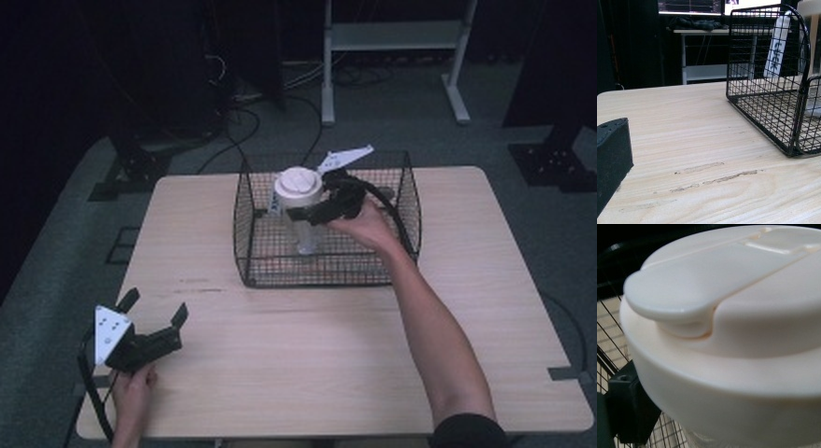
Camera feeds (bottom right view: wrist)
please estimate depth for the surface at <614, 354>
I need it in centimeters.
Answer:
31 cm or so.
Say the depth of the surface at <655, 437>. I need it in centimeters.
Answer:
It's 21 cm away.
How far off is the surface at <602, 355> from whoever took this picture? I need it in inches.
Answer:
Around 8 in.
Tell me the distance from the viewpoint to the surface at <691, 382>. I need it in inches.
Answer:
About 2 in from the camera.
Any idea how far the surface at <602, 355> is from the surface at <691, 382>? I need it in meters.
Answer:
About 0.17 m, straight-line.
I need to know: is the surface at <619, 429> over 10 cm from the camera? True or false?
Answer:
false
